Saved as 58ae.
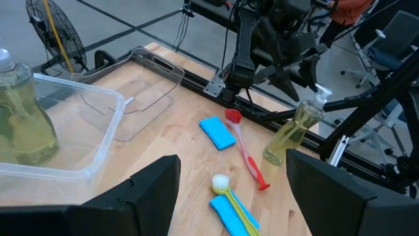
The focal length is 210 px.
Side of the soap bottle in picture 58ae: right.
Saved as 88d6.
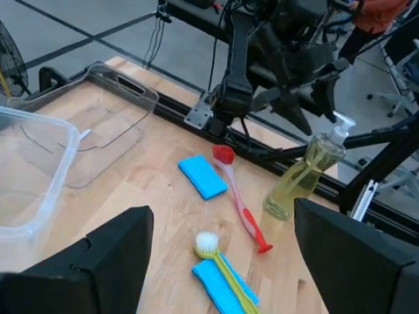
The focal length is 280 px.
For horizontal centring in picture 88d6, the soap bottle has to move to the left.
